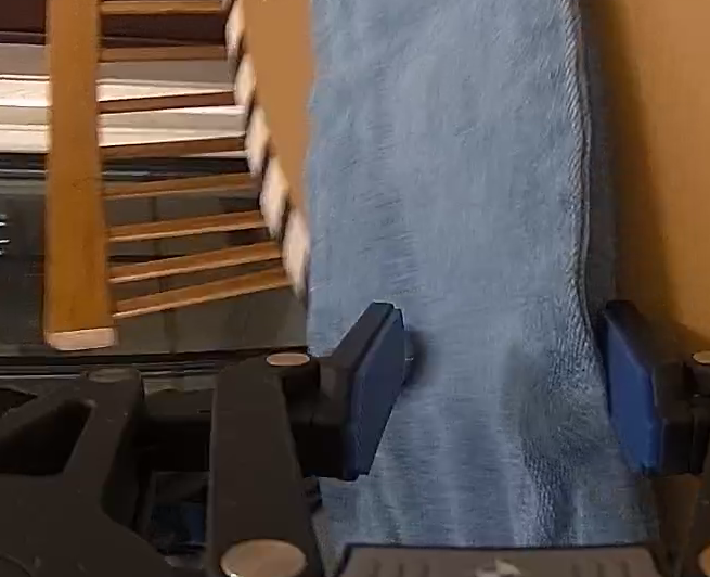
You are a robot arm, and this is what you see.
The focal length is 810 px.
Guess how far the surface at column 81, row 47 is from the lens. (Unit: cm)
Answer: 81.0 cm from the camera.
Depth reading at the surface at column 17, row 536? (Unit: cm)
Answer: It's roughly 6.7 cm from the lens.
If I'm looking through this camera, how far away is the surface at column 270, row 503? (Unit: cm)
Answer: Somewhere near 7.2 cm.
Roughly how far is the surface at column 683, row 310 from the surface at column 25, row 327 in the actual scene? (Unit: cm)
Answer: I'd say 223.4 cm.
